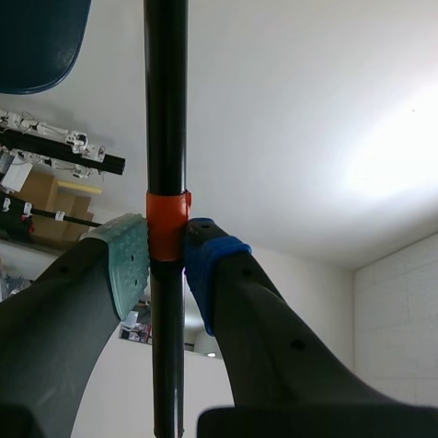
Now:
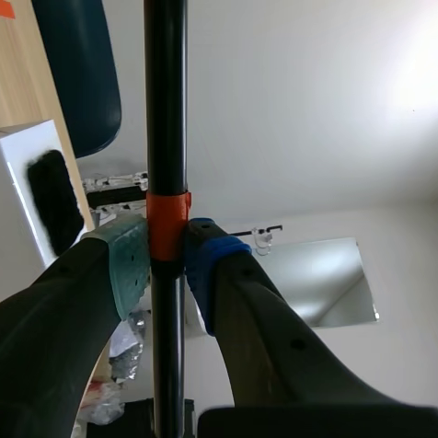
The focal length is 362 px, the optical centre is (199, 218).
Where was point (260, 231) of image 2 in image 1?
hidden
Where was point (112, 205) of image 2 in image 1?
[32, 154]
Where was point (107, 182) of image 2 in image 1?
[35, 127]
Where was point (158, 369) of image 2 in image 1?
on the gripper
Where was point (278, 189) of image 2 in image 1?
[213, 206]
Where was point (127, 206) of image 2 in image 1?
[49, 162]
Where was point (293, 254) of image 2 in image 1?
hidden
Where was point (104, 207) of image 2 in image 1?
[21, 152]
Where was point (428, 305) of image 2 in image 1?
hidden
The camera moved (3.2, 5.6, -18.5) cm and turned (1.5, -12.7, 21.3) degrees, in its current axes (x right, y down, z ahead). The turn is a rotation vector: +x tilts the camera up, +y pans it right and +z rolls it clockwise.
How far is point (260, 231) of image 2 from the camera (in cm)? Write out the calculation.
Match in image 1: hidden, so can't triangulate
Depth by eye ≈ 256.6 cm
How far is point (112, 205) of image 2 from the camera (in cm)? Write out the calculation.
Match in image 1: (32, 154)
Lens distortion: small
Without the rotation = (32, 154) rotated by (-1.5, 12.7, -21.3) degrees = (111, 214)
Shift in y = 214 - 205 = 9 px, too small to triangulate
Depth by eye ≈ 213.3 cm
